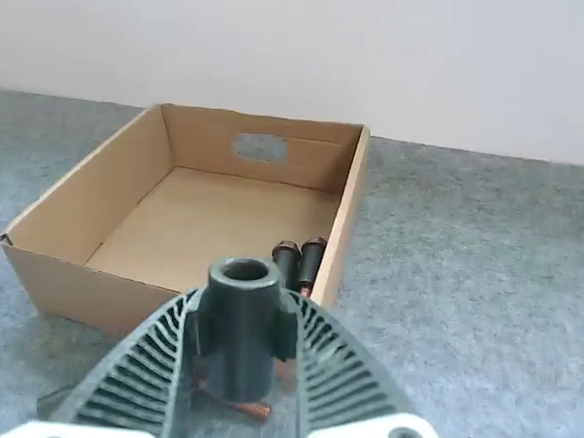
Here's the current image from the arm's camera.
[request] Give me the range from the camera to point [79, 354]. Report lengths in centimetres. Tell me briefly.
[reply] Somewhere near 26.8 centimeters.
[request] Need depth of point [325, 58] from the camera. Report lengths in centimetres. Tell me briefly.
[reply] Roughly 41.8 centimeters.
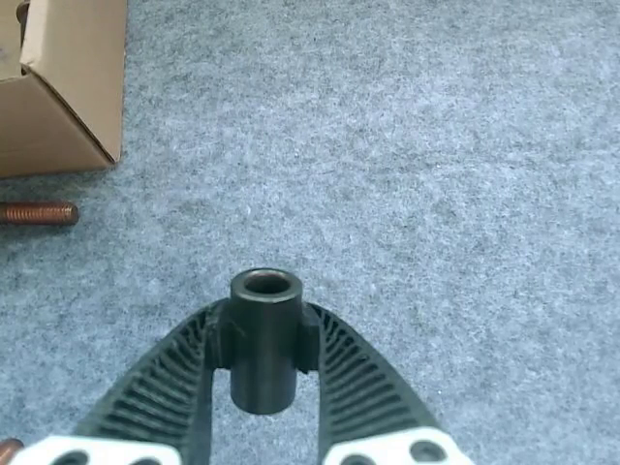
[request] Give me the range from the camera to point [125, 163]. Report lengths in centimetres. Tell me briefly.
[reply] Somewhere near 20.0 centimeters.
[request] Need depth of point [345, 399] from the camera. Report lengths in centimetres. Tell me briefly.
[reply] Roughly 8.8 centimeters.
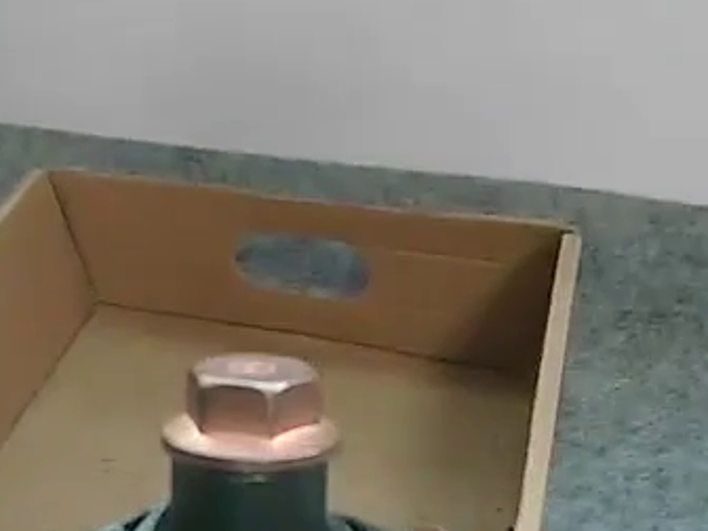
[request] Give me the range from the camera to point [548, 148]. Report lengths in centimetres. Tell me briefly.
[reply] Somewhere near 39.6 centimeters.
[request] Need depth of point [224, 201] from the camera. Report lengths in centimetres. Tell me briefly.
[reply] Roughly 32.3 centimeters.
